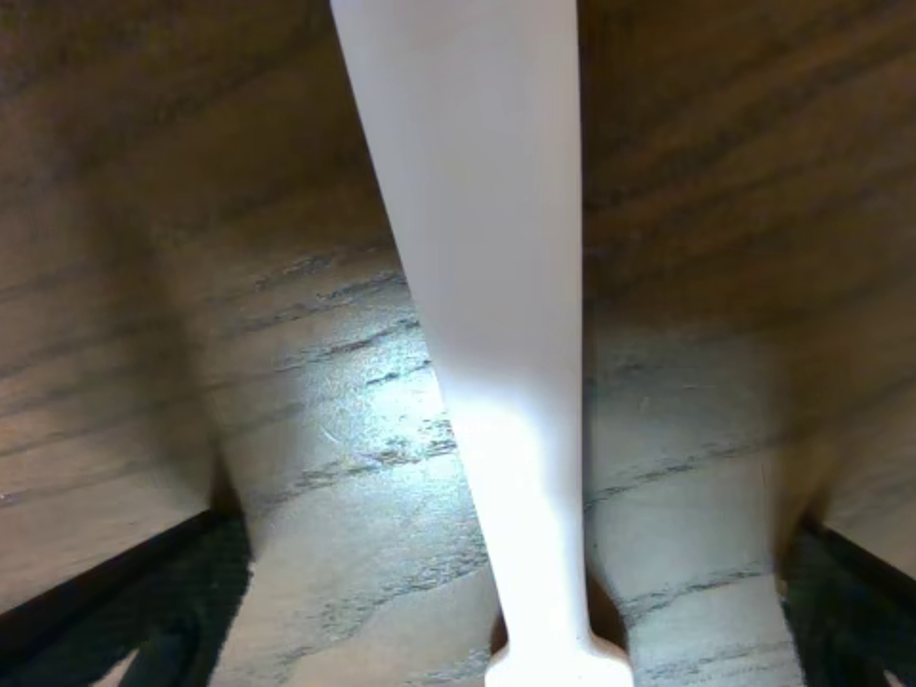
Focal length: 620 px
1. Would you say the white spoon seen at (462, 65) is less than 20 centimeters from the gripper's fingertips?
Yes.
